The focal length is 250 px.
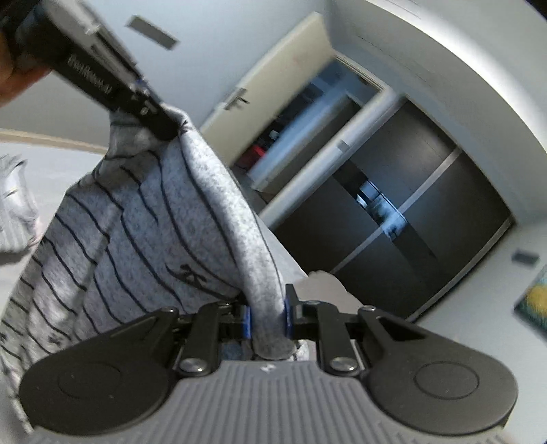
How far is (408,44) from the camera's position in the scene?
4.912ft

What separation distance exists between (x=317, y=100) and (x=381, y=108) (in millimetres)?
1539

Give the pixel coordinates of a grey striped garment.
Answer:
(137,232)

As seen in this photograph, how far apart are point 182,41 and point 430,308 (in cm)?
309.5

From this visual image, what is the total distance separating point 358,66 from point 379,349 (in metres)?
3.082

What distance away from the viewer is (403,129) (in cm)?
216.9

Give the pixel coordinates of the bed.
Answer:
(51,161)

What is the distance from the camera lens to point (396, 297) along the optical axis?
2.206 m

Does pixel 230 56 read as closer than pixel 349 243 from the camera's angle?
Yes

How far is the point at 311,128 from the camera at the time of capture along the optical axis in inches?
138.65

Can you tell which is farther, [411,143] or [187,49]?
[411,143]

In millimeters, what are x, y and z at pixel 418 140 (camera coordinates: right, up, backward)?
(1470, 879, -2111)

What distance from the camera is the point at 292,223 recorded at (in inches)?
103.76

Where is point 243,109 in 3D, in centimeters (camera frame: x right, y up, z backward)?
(-24.5, 113.1, -221.9)

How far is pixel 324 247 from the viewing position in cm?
249.0

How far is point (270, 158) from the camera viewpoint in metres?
3.792

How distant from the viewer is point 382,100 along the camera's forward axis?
2.183m

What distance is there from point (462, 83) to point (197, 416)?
2.321 m
